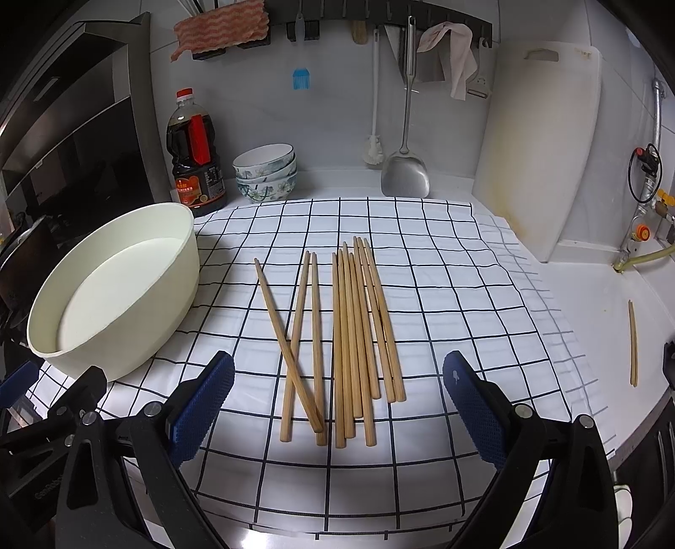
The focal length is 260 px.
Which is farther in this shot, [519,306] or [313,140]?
[313,140]

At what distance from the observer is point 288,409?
0.622 ft

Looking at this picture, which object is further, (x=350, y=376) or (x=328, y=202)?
(x=328, y=202)

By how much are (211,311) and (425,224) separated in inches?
13.39

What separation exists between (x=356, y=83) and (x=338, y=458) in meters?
0.566

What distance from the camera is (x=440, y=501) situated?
0.421ft

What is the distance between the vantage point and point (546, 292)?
11.27 inches

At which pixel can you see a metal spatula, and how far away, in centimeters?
(404, 168), 42.6 centimeters

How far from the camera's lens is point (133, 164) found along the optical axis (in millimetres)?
370

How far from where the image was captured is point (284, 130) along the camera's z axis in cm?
45.0

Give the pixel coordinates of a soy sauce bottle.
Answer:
(194,152)

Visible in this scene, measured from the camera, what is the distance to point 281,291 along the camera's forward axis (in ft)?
0.964

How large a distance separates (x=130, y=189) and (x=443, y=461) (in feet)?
2.281

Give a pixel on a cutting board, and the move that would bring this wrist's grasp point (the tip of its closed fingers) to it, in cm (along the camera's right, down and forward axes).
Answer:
(536, 143), offset (33.5, -28.4, 16.4)

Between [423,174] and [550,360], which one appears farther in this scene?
[423,174]

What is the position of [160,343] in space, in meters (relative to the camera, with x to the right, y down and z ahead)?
(-0.181, 0.056, 0.215)

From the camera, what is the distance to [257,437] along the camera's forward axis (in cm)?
17.0

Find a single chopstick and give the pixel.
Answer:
[633, 342]

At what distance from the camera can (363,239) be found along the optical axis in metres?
0.371

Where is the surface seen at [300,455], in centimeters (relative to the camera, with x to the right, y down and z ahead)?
(-2.8, 12.2, 16.1)

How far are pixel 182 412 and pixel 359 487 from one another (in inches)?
5.57

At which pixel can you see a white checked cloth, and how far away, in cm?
[443, 270], 31.8 cm
